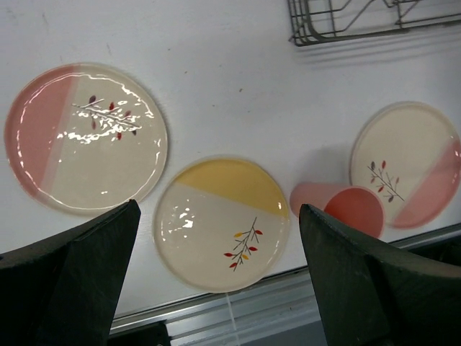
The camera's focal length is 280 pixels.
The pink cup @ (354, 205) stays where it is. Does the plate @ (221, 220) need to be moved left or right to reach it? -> right
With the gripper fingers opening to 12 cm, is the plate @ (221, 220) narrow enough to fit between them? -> Nope.
